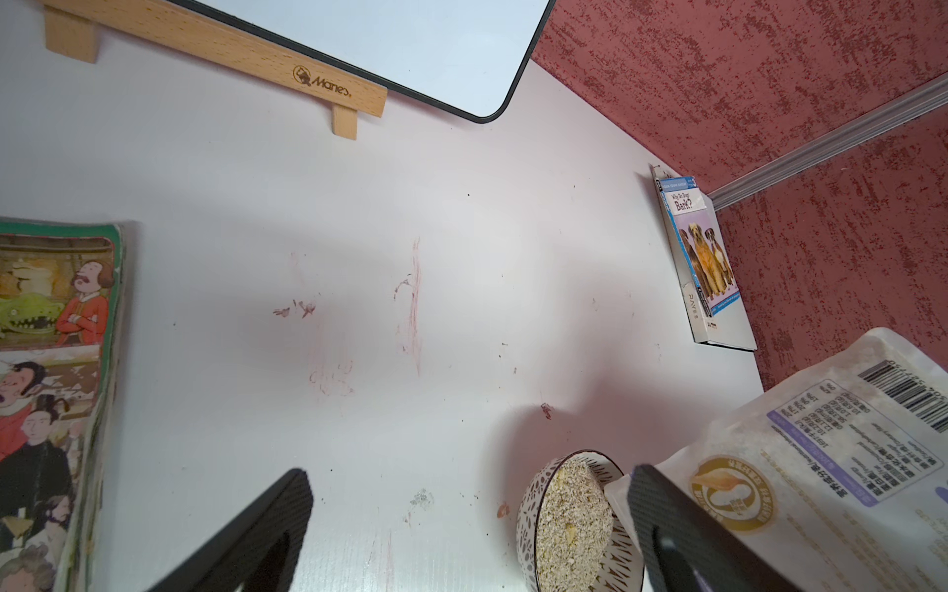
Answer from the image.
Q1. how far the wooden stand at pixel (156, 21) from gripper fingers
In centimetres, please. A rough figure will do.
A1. around 27 centimetres

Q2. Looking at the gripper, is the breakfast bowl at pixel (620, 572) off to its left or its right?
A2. right

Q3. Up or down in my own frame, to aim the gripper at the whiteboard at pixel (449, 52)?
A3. up

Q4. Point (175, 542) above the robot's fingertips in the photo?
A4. no

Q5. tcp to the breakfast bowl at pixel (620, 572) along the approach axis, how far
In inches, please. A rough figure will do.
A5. around 3 inches

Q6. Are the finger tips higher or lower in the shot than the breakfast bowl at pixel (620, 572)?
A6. higher

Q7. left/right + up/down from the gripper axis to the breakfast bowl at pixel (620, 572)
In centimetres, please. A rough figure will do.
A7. 12 centimetres to the right, then 21 centimetres down

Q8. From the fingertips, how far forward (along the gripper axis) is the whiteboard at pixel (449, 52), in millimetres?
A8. around 250 millimetres

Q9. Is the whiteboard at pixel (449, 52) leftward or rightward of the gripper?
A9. left

